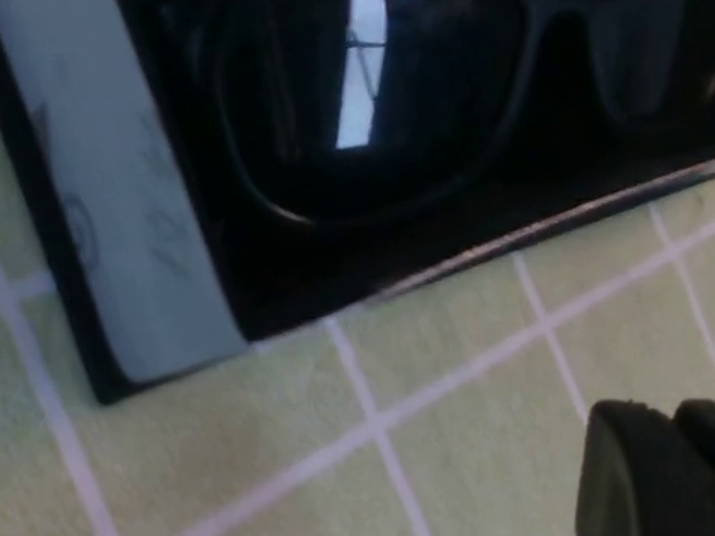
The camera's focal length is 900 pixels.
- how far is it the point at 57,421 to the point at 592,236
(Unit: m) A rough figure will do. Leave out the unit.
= 0.11
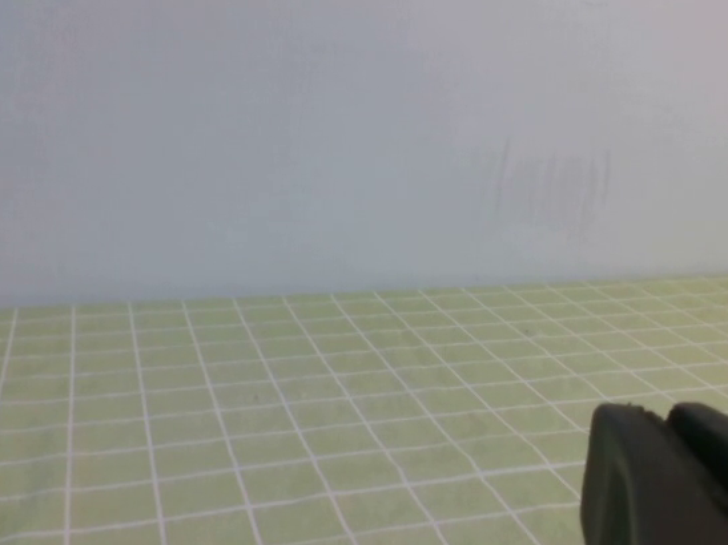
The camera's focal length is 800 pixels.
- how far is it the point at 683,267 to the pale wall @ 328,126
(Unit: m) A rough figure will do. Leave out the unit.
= 0.45
